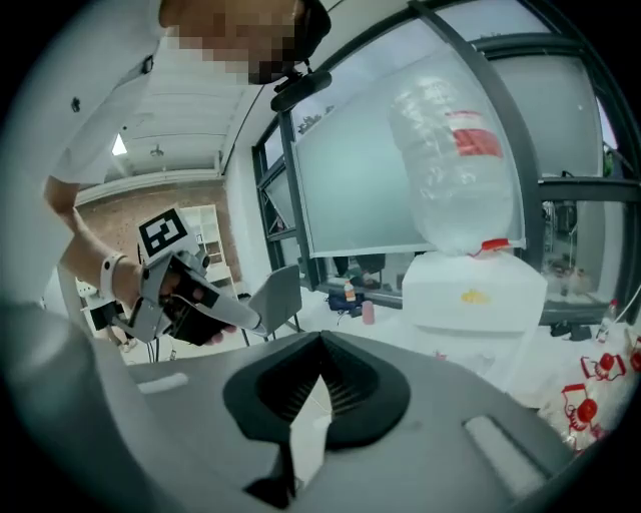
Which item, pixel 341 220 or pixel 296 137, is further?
pixel 296 137

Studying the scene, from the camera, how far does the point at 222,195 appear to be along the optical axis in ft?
8.849

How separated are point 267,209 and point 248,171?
688 millimetres

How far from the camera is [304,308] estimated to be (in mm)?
1304

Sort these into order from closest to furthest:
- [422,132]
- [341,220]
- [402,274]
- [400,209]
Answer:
[422,132]
[400,209]
[402,274]
[341,220]

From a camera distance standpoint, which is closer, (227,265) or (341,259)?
(341,259)

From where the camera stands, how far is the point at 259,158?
2.091 meters

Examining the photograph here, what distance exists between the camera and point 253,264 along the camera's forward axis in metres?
2.140

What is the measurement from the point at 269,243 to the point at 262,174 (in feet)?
3.641

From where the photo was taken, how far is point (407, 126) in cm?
24.4

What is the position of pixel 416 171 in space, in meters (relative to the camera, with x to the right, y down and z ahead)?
(0.210, -0.188, 0.275)

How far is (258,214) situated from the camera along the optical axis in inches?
85.39

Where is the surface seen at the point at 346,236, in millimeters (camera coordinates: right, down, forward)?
(212, -169, 1231)

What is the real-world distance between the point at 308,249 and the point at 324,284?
1.324ft

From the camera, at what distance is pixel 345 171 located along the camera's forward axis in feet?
3.533

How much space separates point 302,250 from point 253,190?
1376 mm

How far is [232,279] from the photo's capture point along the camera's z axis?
2851 millimetres

